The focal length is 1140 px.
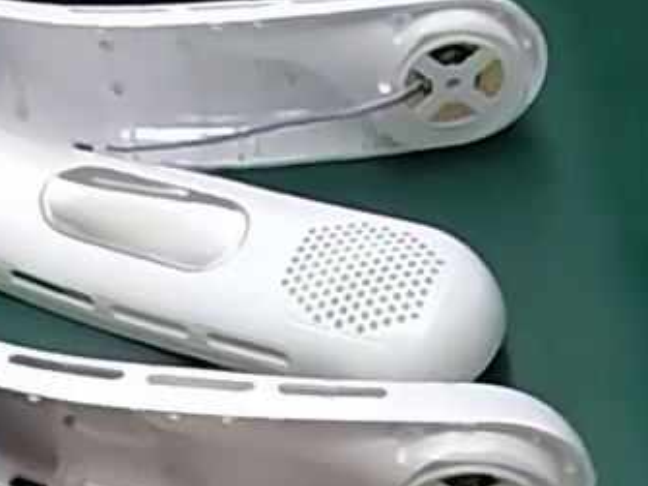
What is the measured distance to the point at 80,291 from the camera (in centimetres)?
31.1

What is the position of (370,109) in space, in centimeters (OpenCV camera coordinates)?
(1.3, -3.8, 32.7)

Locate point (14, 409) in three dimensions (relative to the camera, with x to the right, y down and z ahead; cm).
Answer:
(-7.6, 4.1, 28.5)

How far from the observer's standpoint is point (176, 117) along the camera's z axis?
0.34 metres

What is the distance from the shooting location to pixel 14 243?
317 millimetres

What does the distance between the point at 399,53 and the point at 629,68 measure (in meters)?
0.09

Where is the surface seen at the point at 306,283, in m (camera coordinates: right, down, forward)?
(-0.004, 0.010, 0.291)

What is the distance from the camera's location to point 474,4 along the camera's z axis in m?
0.32

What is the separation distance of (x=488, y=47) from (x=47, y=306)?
141mm

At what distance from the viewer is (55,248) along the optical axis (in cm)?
31.4

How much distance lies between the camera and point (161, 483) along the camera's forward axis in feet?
0.94

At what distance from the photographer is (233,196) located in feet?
1.05

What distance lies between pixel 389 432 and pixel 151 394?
0.05 metres

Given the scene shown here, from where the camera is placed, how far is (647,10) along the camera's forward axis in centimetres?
38.6

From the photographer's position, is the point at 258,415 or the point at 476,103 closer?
the point at 258,415

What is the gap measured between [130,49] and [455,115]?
95 millimetres

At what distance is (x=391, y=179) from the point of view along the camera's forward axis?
35.1 centimetres

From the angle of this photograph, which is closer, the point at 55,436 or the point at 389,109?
the point at 55,436

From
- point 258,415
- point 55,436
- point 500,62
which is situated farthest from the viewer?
point 500,62

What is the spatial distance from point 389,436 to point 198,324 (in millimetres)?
74

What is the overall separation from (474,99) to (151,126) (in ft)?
0.32

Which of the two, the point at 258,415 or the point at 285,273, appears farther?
the point at 285,273

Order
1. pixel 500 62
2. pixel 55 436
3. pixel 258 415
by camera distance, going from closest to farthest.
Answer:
pixel 258 415 → pixel 55 436 → pixel 500 62
